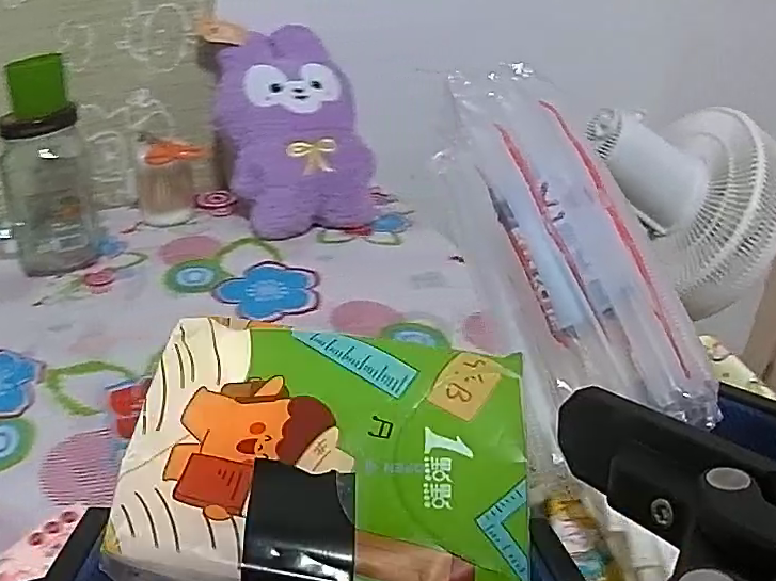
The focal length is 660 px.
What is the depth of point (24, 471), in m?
0.347
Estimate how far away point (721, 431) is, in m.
0.105
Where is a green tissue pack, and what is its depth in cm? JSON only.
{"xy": [322, 484], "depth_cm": 10.6}
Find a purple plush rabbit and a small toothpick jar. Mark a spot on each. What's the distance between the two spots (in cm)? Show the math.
Purple plush rabbit: pixel (296, 148), depth ≈ 56.4 cm
Small toothpick jar: pixel (168, 180), depth ≈ 59.2 cm
Offset in the image plane ≈ 12.2 cm
Depth offset = 59.2 − 56.4 = 2.8 cm
Straight-line distance = √(offset in the image plane² + depth offset²) = √(12.2² + 2.8²) = 12.5 cm
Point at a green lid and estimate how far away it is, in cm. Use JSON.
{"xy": [35, 85], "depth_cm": 46.3}
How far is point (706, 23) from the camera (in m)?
0.770
